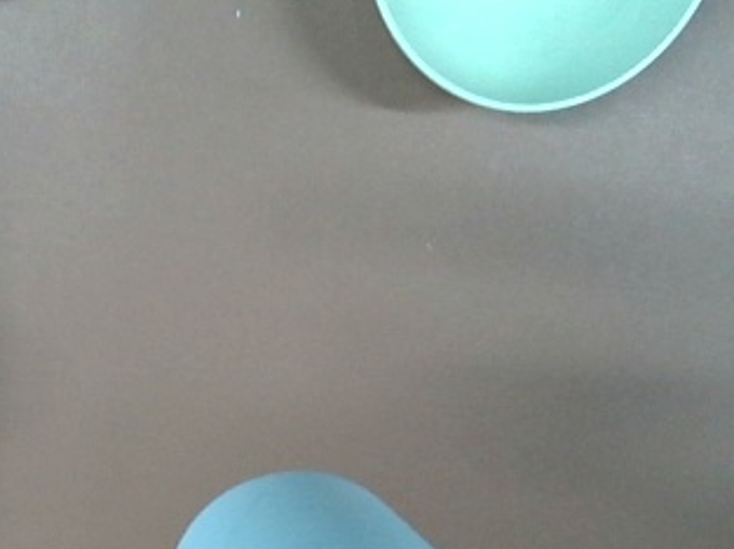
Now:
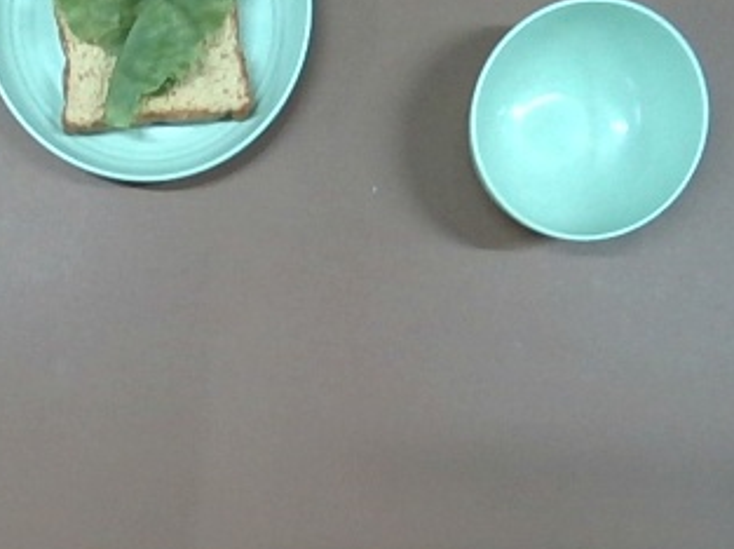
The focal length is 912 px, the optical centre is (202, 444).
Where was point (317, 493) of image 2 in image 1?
[156, 431]
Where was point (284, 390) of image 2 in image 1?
[112, 297]
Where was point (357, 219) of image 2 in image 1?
[212, 58]
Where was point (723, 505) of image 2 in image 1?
[676, 463]
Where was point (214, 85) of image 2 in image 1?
out of view
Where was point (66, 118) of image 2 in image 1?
out of view
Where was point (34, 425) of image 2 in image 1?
out of view
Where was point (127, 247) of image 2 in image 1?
out of view
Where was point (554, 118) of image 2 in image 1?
out of view
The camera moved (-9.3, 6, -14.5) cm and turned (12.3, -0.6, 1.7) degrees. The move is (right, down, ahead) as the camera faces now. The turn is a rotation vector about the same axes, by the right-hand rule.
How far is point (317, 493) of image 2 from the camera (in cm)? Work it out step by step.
Match in image 1: (156, 431)
Lens distortion: small
Corrected for the turn = (156, 431) rotated by (-12.3, 0.6, -1.7) degrees = (167, 630)
Parallax in x = 167 - 317 = -150 px
Pixels from centre = 167 - 202 = -35 px
Depth = (focal length * move right - pixels from centre * move ahead) / parallax = (912 * (-9.3) - (-35) * (-14.5)) / (-150) = (-8481.6 - 507.5) / (-150) = -8989.1 / (-150) = 59.9 cm
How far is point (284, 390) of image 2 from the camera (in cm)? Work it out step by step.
Match in image 1: (112, 297)
Lens distortion: small
Corrected for the turn = (112, 297) rotated by (-12.3, 0.6, -1.7) degrees = (121, 497)
Parallax in x = 121 - 284 = -163 px
Pixels from centre = 121 - 202 = -81 px
Depth = (focal length * move right - pixels from centre * move ahead) / parallax = (912 * (-9.3) - (-81) * (-14.5)) / (-163) = (-8481.6 - 1174.5) / (-163) = -9656.1 / (-163) = 59.2 cm
